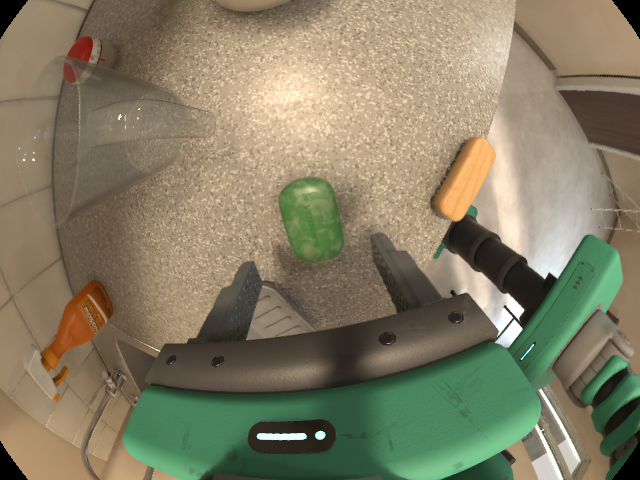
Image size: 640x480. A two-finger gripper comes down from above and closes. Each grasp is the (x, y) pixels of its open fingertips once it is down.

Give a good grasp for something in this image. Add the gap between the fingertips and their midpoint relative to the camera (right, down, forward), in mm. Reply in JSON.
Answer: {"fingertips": [[275, 226], [348, 208]], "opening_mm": 77, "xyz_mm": [-8, -23, 230]}

